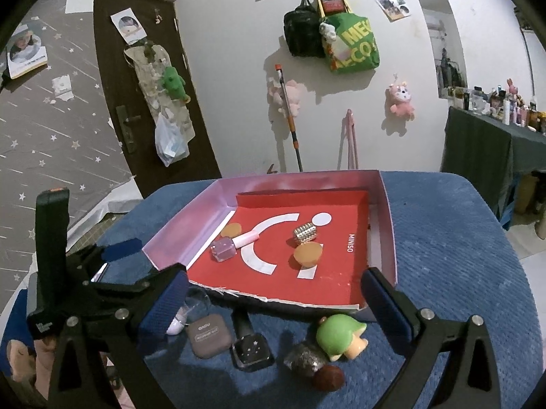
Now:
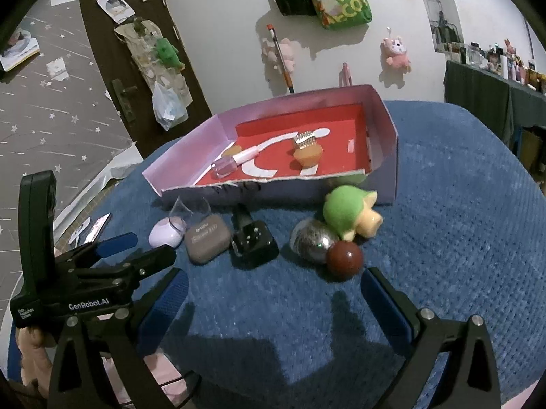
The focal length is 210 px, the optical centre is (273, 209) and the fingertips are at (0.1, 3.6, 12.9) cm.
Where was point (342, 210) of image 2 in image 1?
[333, 340]
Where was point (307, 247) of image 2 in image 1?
[298, 367]
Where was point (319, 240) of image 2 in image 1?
[309, 365]
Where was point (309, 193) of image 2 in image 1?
[305, 311]
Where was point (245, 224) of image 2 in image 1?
[246, 333]
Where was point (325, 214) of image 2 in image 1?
[318, 338]
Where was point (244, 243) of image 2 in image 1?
[245, 354]
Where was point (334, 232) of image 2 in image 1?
[324, 353]
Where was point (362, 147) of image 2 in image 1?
[362, 246]
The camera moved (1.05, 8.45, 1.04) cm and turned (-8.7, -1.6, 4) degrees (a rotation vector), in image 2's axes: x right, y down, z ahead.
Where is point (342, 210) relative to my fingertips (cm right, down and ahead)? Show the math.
In image 1: (333, 340)
Lens distortion: too large to triangulate
Estimated depth ≈ 15.1 cm
Right of the camera ≈ 5.2 cm
Down from the camera ≈ 0.1 cm
From the fingertips = (right, down, depth) − fingertips = (5.2, 0.1, 15.1) − (0.1, 3.6, 12.9) = (5.1, -3.5, 2.2) cm
Would closing now pinch that exact spot? no
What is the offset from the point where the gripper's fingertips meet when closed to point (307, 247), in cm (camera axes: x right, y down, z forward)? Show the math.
In image 1: (298, 367)
Lens distortion: too large to triangulate
Estimated depth ≈ 14.9 cm
Right of the camera = (x − centre x) × depth / focal length = (307 − 273) × 14.9 / 210 = 2.4 cm
Down from the camera = (y − centre y) × depth / focal length = (247 − 209) × 14.9 / 210 = 2.7 cm
From the fingertips = (right, down, depth) − fingertips = (2.4, 2.7, 14.9) − (0.1, 3.6, 12.9) = (2.3, -0.9, 2.0) cm
Would closing now pinch that exact spot? no
